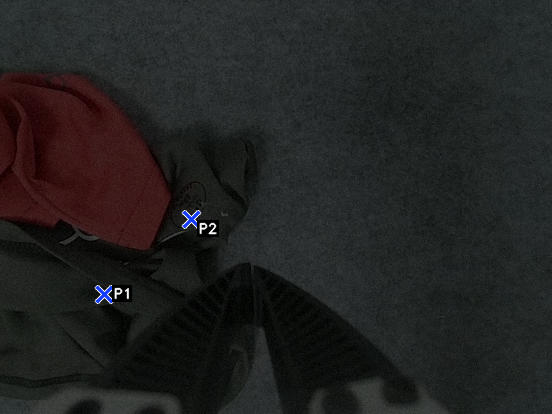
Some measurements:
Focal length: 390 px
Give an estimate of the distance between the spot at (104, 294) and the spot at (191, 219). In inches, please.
2.6

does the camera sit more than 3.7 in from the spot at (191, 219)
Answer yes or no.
yes

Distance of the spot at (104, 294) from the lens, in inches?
9.0

